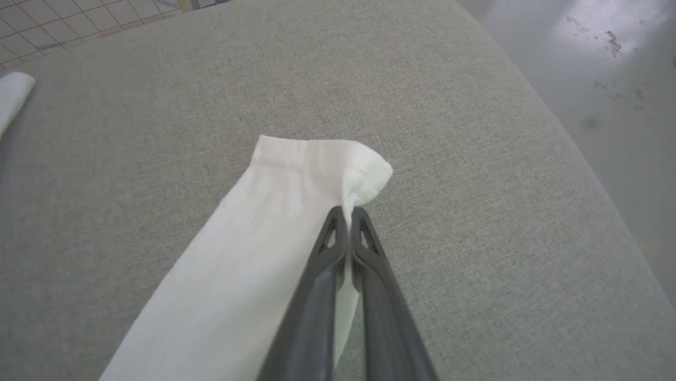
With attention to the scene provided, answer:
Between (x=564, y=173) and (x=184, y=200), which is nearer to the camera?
(x=184, y=200)

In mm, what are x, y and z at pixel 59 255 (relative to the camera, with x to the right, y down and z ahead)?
(-141, 33, 126)

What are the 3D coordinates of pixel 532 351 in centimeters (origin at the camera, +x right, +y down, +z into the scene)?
(10.1, 8.3, 13.0)

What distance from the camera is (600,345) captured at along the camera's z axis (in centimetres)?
13.3

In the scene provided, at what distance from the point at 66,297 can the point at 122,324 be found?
3.3 cm

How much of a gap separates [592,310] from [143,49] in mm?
339

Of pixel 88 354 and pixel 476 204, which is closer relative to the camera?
pixel 88 354

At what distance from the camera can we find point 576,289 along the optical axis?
0.471 feet

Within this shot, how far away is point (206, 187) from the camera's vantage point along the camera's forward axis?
5.62 inches

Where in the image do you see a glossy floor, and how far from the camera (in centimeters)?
(607, 79), 66.4 centimeters

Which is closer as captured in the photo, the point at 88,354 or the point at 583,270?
the point at 88,354

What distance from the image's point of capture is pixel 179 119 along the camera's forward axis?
0.526ft

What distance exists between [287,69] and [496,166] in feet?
0.511

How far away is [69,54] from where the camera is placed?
18.7 cm

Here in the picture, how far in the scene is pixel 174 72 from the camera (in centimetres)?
17.6

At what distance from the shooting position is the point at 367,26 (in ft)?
0.679

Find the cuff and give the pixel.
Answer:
[364,169]

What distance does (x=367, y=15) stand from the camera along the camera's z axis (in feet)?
0.697

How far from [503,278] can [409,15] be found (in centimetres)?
21.4
